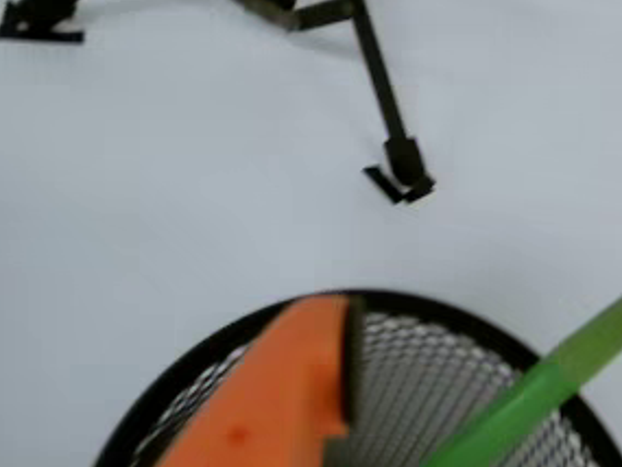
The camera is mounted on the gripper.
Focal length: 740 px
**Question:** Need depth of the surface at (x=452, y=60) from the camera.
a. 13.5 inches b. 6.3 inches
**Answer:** a

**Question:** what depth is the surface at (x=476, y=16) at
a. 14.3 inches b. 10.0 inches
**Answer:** a

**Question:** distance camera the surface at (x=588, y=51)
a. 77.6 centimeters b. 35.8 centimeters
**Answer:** b

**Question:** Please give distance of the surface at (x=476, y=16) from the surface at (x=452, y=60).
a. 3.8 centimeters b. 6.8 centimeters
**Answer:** a

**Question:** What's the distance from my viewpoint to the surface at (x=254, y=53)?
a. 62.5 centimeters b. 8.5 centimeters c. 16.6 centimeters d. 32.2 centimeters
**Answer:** d

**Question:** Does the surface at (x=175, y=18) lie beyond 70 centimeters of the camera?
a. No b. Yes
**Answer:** a

